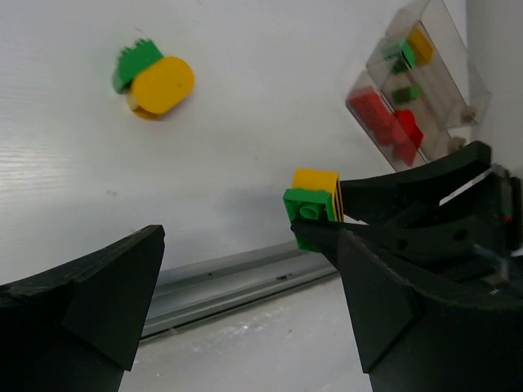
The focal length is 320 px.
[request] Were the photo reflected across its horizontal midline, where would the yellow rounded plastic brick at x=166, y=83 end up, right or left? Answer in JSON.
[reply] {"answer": "left"}
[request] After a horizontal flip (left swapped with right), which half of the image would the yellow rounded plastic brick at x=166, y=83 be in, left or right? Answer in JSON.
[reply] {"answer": "right"}
